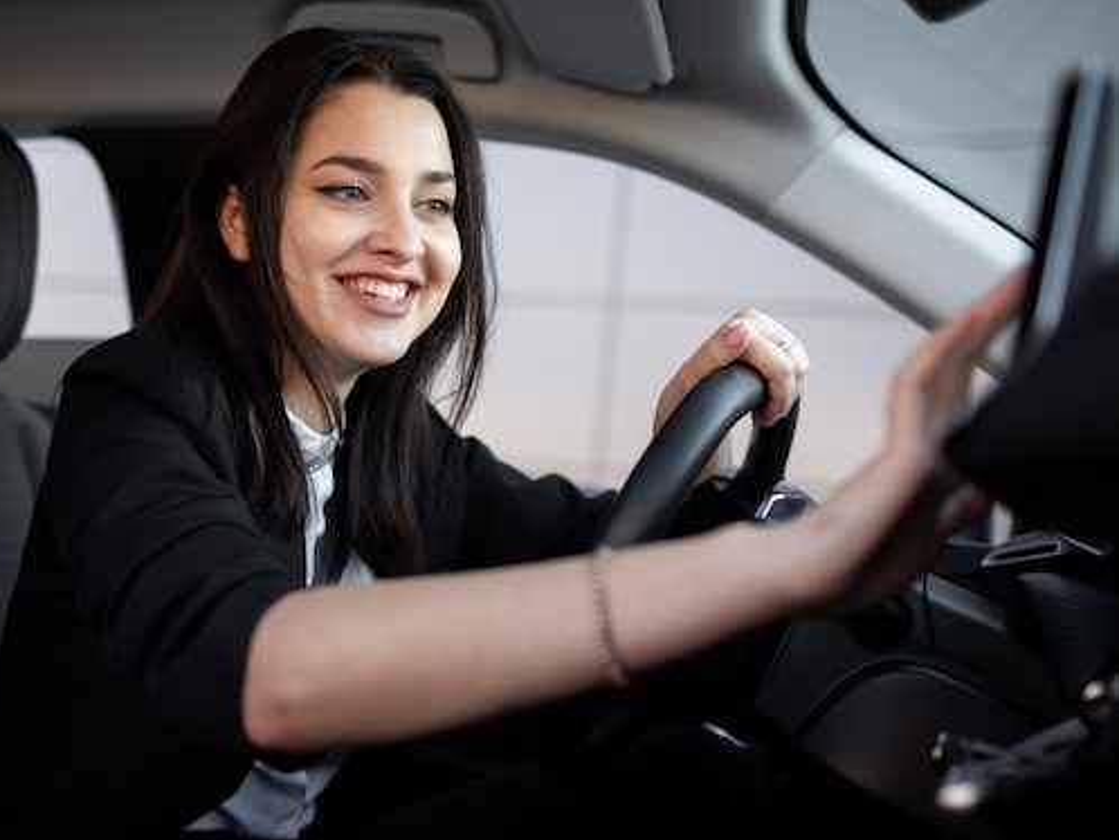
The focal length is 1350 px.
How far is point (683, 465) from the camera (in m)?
0.95
